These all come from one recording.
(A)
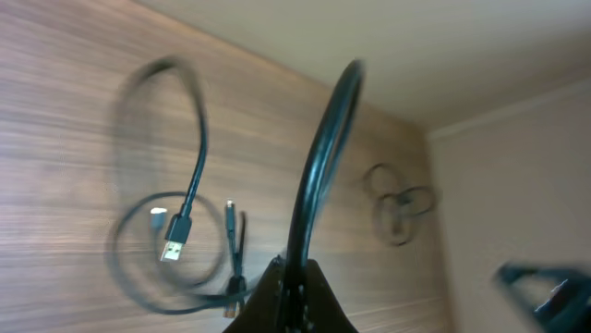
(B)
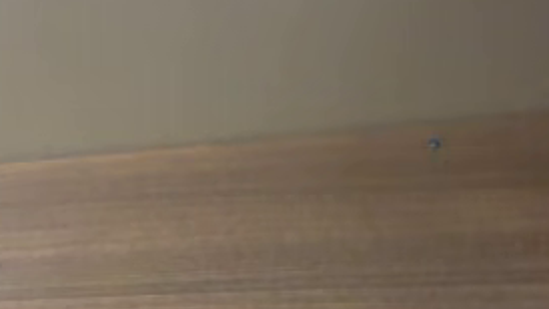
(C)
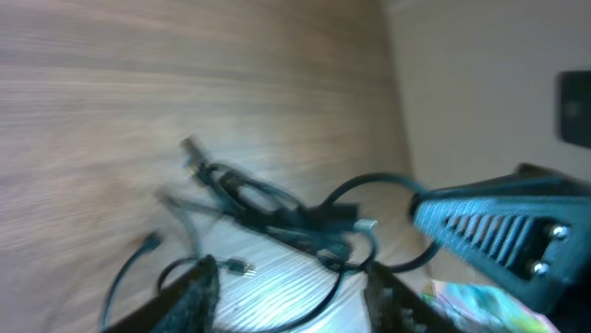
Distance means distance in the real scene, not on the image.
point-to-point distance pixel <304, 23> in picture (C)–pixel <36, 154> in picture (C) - 46.1cm.
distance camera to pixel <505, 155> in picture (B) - 58.2cm.
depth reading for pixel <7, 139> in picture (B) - 61.3cm.
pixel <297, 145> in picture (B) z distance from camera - 62.0cm.
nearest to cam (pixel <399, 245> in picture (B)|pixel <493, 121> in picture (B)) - Pixel <399, 245> in picture (B).
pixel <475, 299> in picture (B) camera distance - 41.2cm.
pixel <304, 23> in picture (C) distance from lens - 55.7cm.
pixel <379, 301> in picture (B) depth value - 41.1cm.
